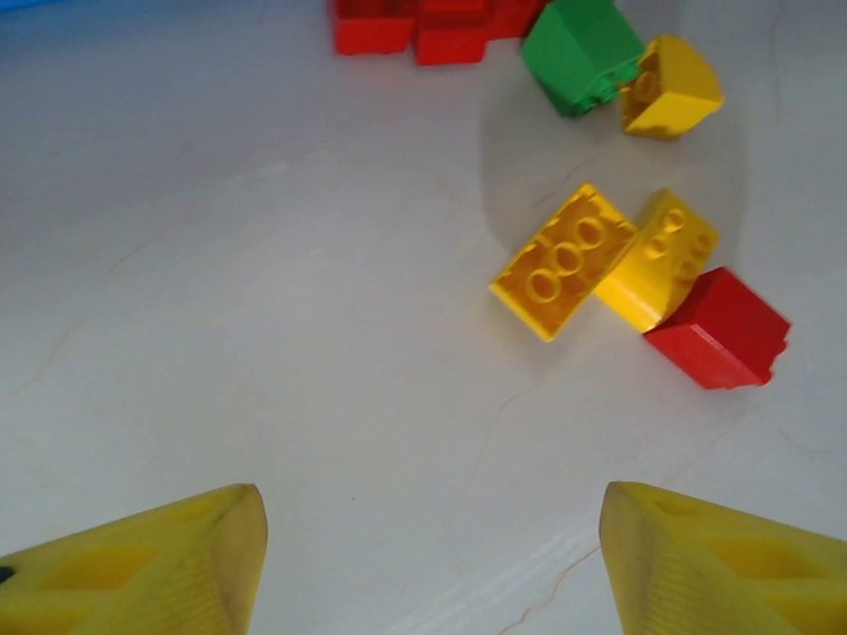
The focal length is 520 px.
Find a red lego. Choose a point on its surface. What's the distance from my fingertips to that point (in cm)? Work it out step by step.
Where the fingertips would meet: pixel (432, 510), depth ≈ 9.4 cm
Red lego: pixel (724, 334), depth ≈ 20.3 cm
Forward = object depth − fingertip depth = 20.3 − 9.4 = 10.9 cm
Right of the fingertips ≈ 11.6 cm
Down from the fingertips ≈ -2.8 cm
Straight-line distance = √(forward² + right² + down²) = √(10.9² + 11.6² + (-2.8)²) = 16.2 cm
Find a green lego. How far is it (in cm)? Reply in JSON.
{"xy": [580, 52], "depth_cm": 21.9}
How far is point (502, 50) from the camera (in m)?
0.25
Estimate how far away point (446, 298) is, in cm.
21.3
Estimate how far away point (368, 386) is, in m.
0.20
